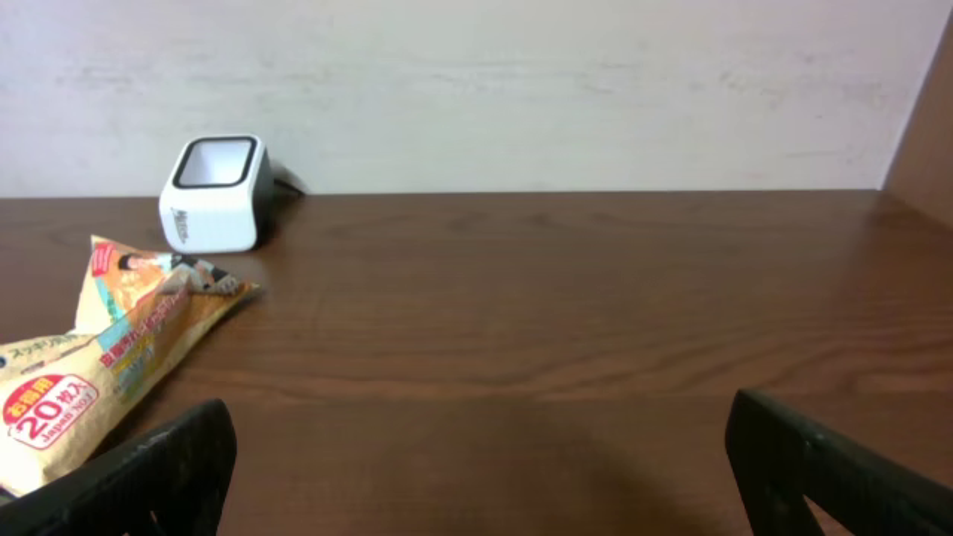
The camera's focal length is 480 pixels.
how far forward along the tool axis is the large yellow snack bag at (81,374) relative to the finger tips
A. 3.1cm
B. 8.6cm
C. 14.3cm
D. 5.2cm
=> C. 14.3cm
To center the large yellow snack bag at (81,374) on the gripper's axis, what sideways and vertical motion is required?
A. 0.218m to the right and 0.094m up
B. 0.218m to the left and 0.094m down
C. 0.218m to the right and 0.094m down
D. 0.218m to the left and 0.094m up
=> B. 0.218m to the left and 0.094m down
